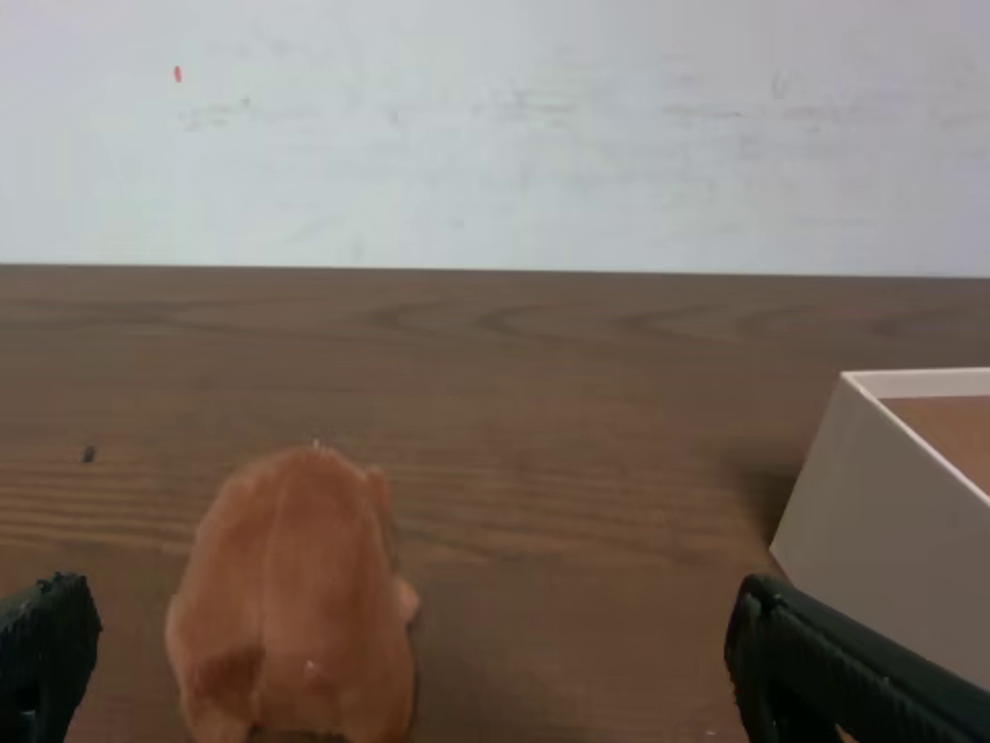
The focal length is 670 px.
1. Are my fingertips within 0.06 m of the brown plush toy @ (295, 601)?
no
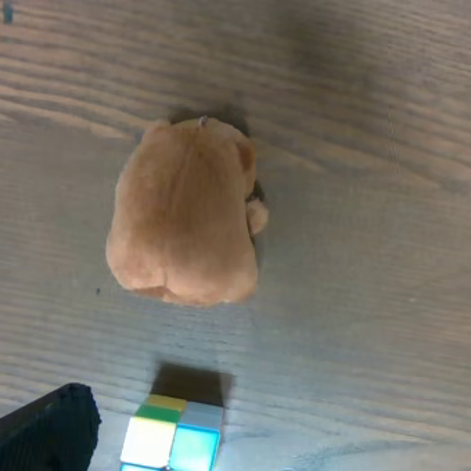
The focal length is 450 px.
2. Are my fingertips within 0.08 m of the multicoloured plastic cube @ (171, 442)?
no
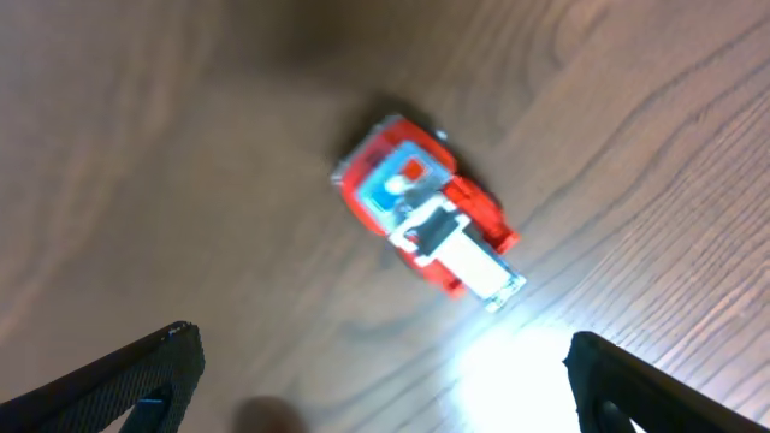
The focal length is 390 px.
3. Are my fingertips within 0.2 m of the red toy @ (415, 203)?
yes
